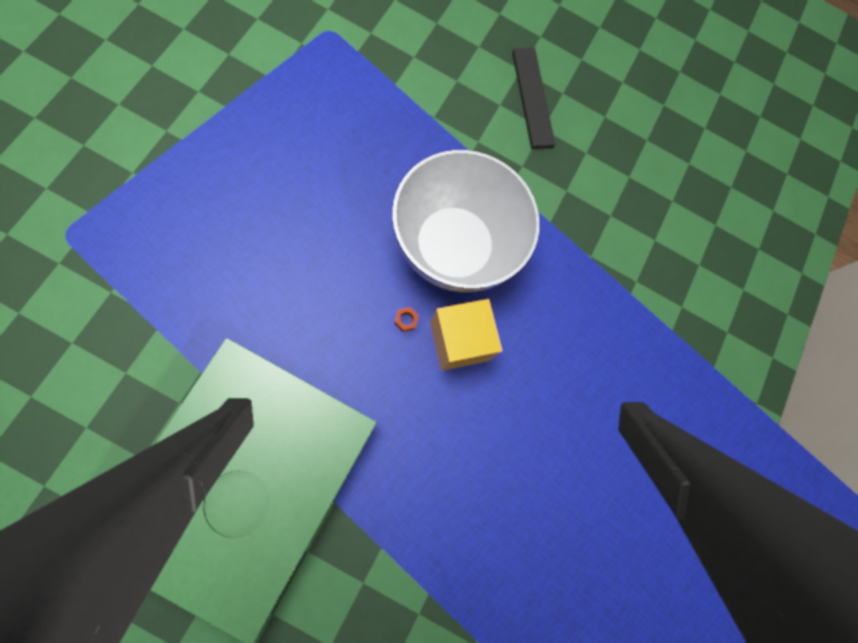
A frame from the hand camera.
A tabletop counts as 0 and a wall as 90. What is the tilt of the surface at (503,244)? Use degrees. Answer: 50 deg.
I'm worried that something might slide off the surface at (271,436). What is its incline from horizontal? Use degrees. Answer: 0 deg.
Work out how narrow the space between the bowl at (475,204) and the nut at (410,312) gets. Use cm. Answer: 2.5 centimetres.
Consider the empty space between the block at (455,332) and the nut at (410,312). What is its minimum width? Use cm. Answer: 1.0 centimetres.
